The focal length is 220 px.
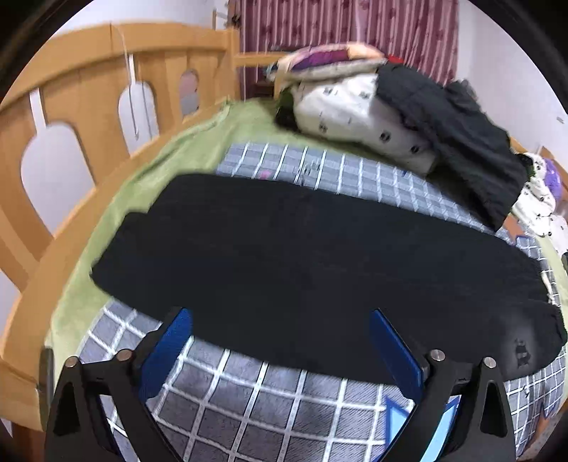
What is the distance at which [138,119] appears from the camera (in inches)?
14.55

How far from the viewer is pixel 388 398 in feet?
0.548

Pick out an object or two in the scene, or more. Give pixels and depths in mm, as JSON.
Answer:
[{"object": "black pants", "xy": [302, 263], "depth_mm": 258}, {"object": "grey-blue checked blanket", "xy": [248, 401], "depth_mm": 168}]

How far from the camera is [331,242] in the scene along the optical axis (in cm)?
29.8

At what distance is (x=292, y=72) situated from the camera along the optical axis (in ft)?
1.513

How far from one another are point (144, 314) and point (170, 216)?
0.532 ft

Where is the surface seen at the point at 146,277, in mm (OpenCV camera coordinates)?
(-166, 38, 234)

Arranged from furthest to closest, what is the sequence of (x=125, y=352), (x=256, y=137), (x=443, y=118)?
1. (x=256, y=137)
2. (x=443, y=118)
3. (x=125, y=352)

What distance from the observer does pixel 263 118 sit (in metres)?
0.689

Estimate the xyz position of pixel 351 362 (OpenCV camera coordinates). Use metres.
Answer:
(0.072, 0.117, 0.190)

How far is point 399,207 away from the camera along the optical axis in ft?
1.173

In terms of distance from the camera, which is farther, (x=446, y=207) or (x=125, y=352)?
(x=446, y=207)

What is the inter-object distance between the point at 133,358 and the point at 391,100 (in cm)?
56.9

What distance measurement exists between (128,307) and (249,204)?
0.768 ft

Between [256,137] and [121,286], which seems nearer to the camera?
[121,286]

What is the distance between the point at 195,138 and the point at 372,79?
0.537 meters

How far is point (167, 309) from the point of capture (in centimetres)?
21.7

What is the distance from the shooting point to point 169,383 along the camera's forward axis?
6.66 inches
